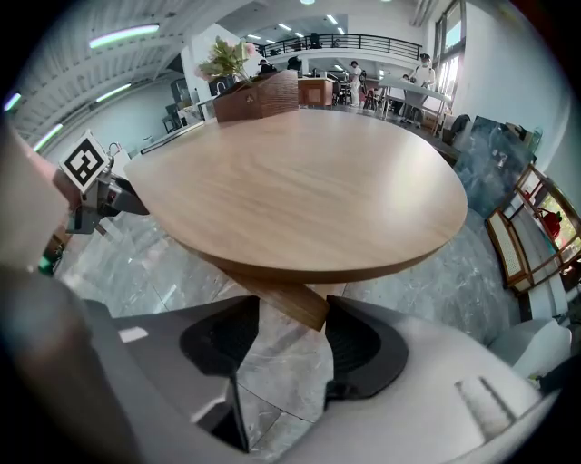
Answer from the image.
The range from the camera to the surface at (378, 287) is 42.7 centimeters.
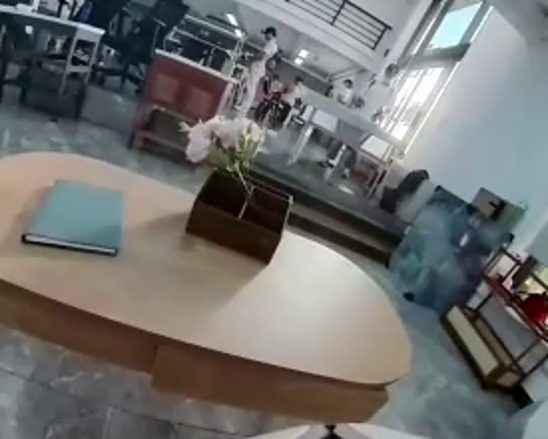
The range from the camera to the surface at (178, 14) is 285.0 centimeters.
